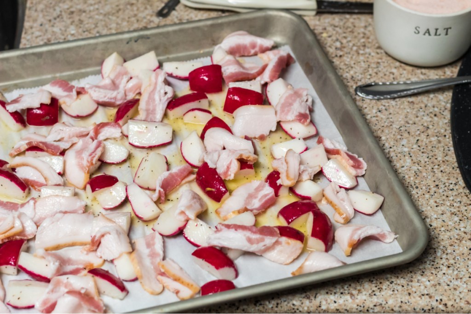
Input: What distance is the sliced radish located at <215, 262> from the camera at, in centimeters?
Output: 57.0cm
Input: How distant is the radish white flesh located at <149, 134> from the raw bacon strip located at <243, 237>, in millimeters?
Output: 141mm
